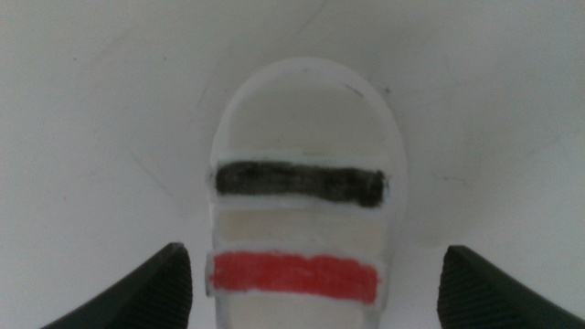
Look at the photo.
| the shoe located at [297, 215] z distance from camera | 10 cm |
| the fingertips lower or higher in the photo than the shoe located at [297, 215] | lower |
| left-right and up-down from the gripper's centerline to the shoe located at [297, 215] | 1 cm to the left, 2 cm up |
